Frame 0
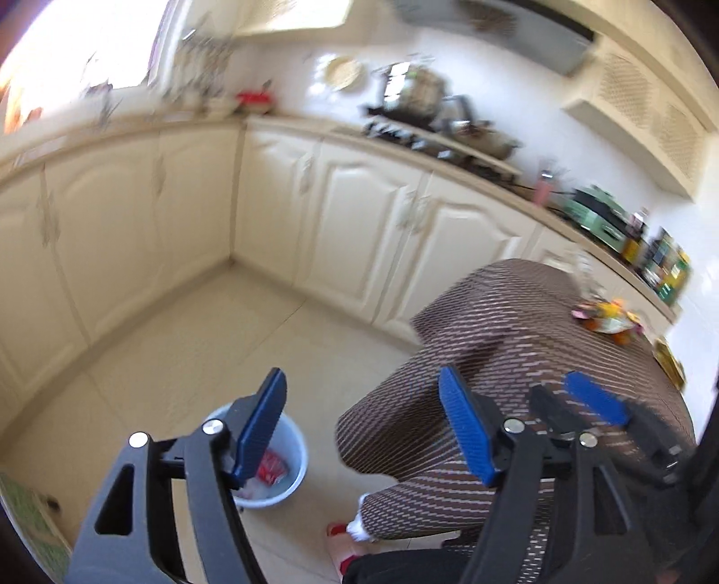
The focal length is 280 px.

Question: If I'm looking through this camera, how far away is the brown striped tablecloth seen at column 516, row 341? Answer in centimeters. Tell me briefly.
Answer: 25.9 cm or so.

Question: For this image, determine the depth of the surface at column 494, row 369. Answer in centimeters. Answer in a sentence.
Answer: The depth is 27.8 cm.

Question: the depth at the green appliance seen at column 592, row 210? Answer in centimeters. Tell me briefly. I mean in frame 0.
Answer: Estimated at 73.7 cm.

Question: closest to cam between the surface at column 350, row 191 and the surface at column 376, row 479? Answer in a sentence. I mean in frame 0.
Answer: The surface at column 376, row 479 is closest.

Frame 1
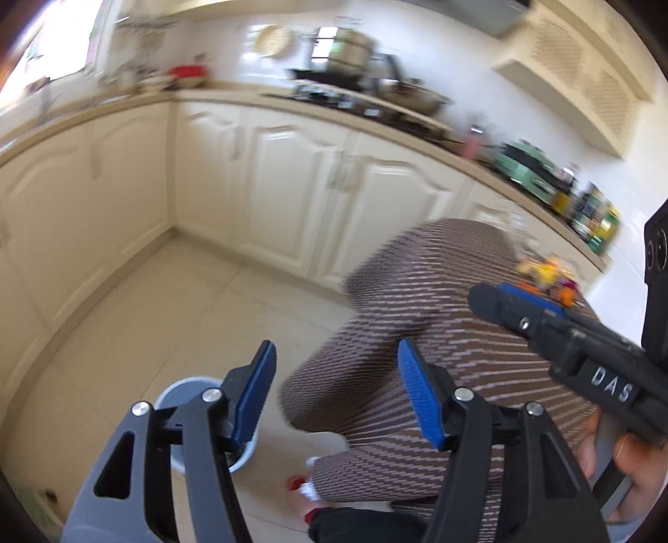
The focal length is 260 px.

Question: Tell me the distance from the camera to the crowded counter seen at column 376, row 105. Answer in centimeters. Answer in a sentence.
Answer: I'd estimate 78.4 cm.

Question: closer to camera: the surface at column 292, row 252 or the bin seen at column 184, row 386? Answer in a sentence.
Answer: That's the bin seen at column 184, row 386.

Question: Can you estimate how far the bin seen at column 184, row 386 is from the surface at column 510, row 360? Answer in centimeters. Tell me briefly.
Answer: 63.6 cm

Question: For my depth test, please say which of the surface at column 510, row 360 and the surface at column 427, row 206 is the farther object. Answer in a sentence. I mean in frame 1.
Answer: The surface at column 427, row 206 is further away.

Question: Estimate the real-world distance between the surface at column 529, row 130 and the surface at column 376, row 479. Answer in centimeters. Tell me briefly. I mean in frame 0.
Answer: Close to 159.5 cm.

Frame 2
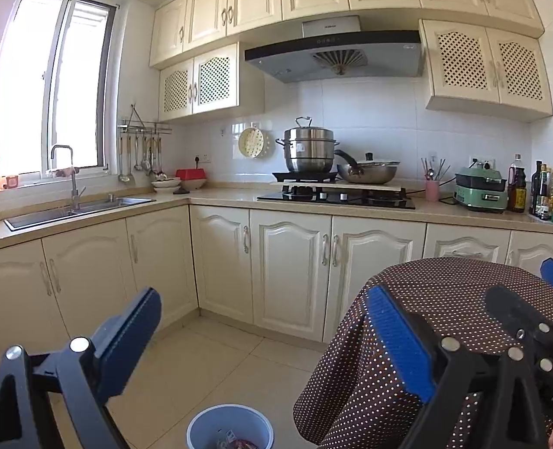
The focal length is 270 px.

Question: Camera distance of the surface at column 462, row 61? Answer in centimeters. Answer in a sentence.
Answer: The depth is 87.4 cm.

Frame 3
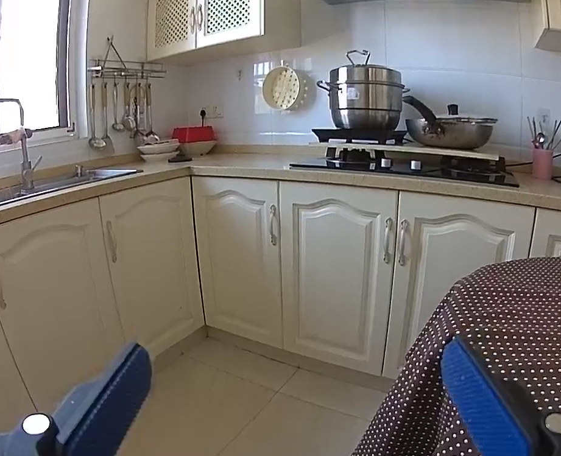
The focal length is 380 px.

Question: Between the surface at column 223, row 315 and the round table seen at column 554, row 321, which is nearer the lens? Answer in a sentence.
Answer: The round table seen at column 554, row 321 is nearer.

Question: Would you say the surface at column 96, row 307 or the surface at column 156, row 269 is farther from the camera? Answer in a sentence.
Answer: The surface at column 156, row 269 is further away.

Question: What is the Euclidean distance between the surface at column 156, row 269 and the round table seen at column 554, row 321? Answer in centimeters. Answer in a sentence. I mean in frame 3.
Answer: The distance is about 128.1 cm.

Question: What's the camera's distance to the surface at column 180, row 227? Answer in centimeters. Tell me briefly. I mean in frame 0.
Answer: Depth: 92.2 cm.

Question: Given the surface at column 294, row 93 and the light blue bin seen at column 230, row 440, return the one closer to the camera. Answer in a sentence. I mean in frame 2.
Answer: The light blue bin seen at column 230, row 440 is nearer the lens.

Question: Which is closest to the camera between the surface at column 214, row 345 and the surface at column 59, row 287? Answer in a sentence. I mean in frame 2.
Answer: The closer one is the surface at column 59, row 287.

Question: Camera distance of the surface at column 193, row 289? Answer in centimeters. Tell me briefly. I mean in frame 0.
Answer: Roughly 114.8 cm.

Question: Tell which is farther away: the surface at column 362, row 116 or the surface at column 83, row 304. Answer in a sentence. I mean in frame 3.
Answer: The surface at column 362, row 116 lies farther out.

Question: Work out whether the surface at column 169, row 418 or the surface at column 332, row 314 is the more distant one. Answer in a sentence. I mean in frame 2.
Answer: The surface at column 332, row 314 is farther.

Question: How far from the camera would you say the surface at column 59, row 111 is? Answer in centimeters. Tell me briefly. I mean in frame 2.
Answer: Around 118.3 cm.

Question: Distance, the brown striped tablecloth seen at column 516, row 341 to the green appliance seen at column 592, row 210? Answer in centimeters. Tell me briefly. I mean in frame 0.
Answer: roughly 93.8 cm

